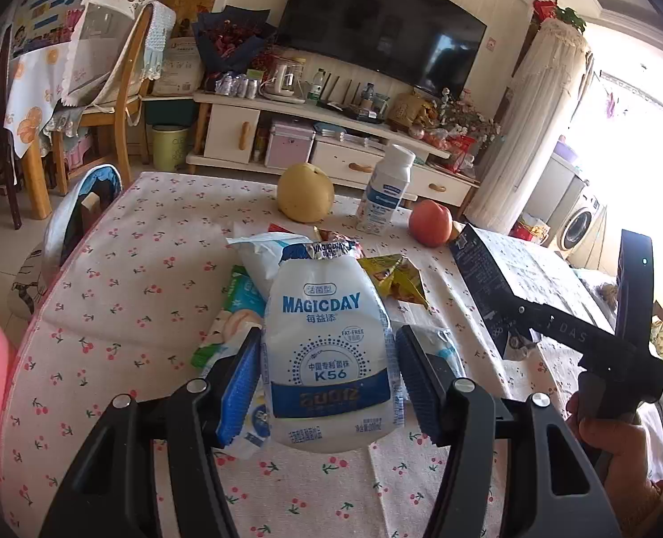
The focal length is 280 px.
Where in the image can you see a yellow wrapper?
(393, 277)

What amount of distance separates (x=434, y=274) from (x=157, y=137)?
1453 mm

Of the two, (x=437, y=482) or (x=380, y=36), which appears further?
(x=380, y=36)

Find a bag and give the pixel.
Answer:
(80, 213)

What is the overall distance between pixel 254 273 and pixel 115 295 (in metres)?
0.142

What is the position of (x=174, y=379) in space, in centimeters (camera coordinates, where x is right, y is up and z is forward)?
(-11.8, -8.4, 17.1)

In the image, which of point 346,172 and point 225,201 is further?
point 346,172

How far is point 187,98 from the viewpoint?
101.3 cm

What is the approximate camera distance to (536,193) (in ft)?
6.003

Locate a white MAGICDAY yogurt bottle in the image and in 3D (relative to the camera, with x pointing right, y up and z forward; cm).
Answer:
(325,328), at (-0.2, -2.4, 10.7)

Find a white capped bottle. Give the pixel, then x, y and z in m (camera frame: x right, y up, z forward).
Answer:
[386, 190], at (0.077, 0.110, 0.369)

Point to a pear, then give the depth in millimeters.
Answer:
(305, 192), 343 millimeters

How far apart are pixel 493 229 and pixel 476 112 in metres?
0.851

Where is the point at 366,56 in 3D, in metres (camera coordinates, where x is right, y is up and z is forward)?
(0.199, 1.210, 1.209)

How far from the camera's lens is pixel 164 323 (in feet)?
0.661

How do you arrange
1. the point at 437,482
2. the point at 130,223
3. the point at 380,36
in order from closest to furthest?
the point at 437,482 < the point at 130,223 < the point at 380,36

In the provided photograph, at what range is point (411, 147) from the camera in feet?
4.725

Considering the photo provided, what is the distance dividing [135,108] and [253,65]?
655mm

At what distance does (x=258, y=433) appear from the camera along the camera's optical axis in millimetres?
137

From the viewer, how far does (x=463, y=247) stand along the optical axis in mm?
241

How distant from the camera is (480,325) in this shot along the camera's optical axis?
32.7 cm

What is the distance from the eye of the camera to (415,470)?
16.7 cm

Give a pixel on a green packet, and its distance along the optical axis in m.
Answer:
[241,293], 0.228 m
